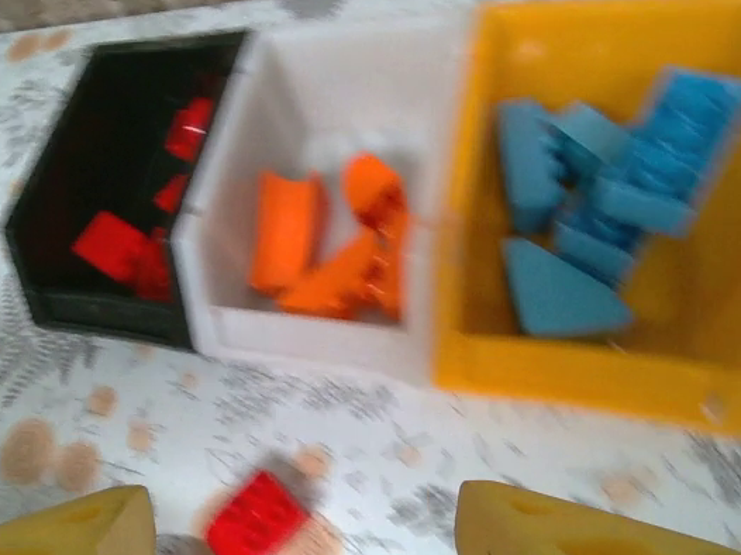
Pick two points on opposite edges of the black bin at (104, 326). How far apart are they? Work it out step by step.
Physical span ~ 18.2 cm
Opposite edges: (90, 331), (144, 40)
Span in pixels = sqrt((144 - 90)**2 + (331 - 40)**2) = 296 px
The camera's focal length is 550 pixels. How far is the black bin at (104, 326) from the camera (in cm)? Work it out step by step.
Depth = focal length * physical span / span in pixels = 550 * 18.2 / 296 = 33.8 cm
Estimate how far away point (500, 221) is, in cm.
27.8
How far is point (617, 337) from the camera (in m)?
0.25
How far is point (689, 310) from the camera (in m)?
0.24
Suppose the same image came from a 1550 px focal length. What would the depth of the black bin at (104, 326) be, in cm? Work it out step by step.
Depth = focal length * physical span / span in pixels = 1550 * 18.2 / 296 = 95.3 cm
